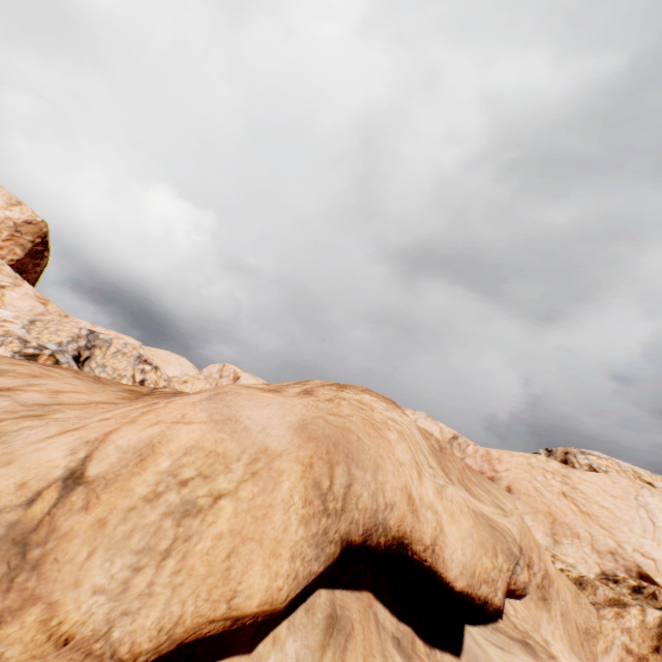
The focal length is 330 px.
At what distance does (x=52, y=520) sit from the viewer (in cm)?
282

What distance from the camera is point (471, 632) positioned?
631 centimetres

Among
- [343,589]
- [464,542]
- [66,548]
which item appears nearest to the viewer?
[66,548]

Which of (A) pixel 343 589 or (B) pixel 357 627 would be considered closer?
(B) pixel 357 627

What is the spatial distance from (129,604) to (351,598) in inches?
124

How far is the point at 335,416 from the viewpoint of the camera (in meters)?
5.32

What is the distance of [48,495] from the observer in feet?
9.90

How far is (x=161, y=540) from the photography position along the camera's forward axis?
3.01 m

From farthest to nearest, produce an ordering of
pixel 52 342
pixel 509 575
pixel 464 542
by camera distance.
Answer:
pixel 52 342
pixel 509 575
pixel 464 542

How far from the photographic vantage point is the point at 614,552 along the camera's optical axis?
18.8 m

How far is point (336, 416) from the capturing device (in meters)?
5.33

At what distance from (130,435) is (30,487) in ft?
3.15

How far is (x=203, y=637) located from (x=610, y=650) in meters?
13.0

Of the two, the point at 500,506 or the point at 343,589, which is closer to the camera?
the point at 343,589

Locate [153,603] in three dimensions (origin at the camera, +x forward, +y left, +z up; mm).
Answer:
(2766, 1482, -2277)

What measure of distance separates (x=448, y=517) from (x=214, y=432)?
3.99 metres

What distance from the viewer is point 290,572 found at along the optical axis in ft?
11.2

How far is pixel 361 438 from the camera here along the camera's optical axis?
511cm

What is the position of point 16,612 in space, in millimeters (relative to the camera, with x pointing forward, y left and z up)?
(2422, 2305, -2062)

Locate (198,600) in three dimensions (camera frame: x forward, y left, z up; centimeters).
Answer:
(291, 117, -237)

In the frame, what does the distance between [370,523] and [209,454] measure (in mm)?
2297

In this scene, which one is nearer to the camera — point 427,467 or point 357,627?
point 357,627

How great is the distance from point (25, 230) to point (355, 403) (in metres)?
70.3
